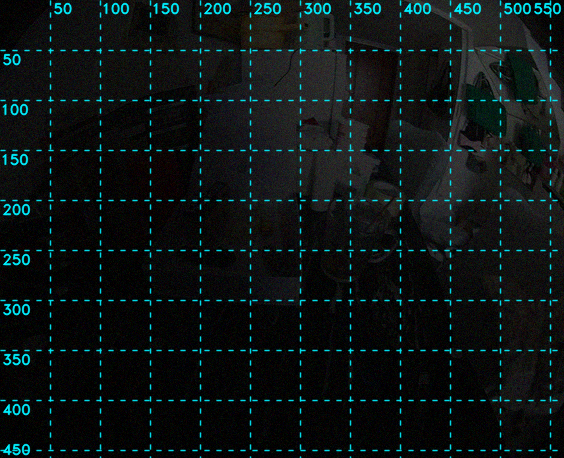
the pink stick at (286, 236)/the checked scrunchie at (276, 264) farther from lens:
the pink stick
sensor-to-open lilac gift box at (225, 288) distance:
27.3 centimeters
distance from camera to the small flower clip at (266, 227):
38.2 centimeters
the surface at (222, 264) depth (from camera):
33.0 centimeters
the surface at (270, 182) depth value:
42.0 centimeters
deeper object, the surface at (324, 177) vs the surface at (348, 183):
the surface at (348, 183)
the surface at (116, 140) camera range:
24.1 centimeters
